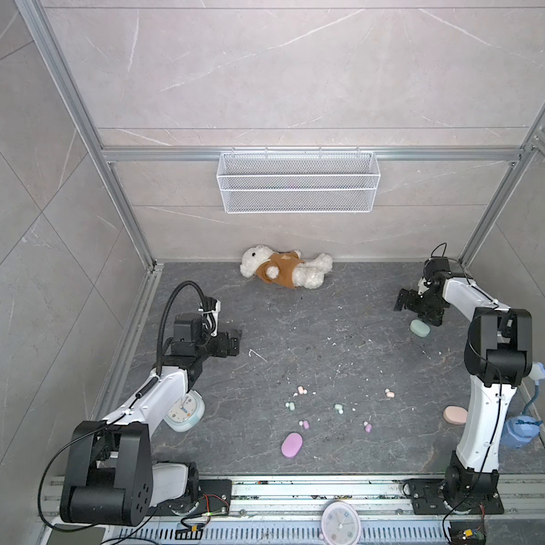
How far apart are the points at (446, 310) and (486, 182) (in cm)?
41.7
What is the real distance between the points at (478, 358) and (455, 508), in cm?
36.6
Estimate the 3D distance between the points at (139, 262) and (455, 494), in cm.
117.6
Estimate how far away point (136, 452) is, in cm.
46.4
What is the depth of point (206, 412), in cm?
87.6
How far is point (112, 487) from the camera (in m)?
0.419
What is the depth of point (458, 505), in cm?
69.5
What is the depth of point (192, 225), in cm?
115.3
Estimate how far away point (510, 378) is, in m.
0.598
